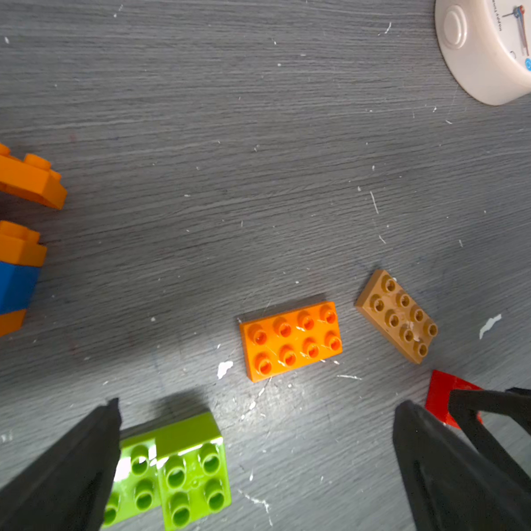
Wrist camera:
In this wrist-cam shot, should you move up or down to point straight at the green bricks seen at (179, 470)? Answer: down
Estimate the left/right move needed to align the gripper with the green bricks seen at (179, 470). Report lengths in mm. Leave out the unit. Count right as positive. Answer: -32
